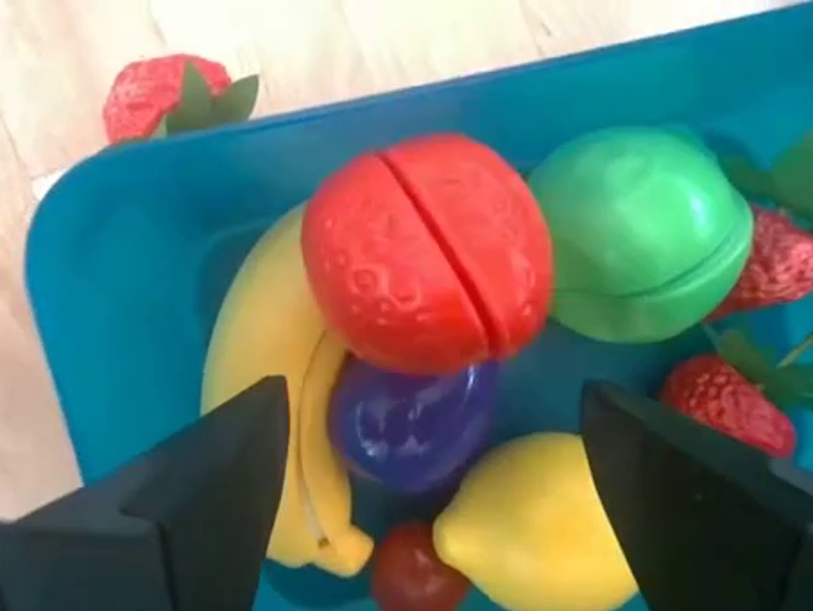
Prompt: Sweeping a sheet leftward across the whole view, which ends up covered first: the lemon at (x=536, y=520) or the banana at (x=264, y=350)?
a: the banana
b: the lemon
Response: b: the lemon

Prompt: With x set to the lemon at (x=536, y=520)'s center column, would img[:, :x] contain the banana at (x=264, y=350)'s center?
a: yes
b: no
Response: a: yes

